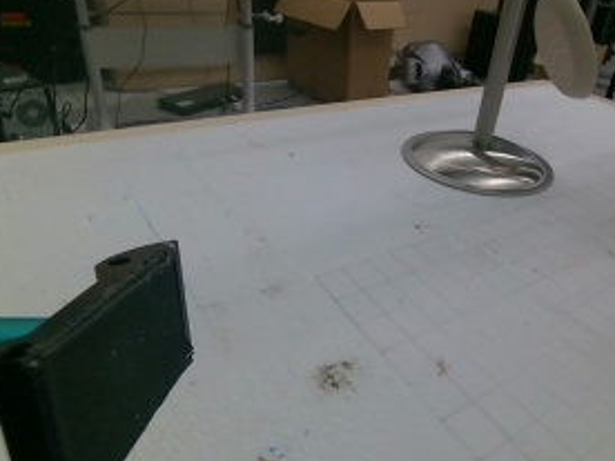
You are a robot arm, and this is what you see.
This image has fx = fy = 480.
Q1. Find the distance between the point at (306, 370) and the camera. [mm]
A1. 240 millimeters

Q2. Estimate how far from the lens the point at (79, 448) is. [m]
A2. 0.065 meters

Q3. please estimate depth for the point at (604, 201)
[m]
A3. 0.405 meters

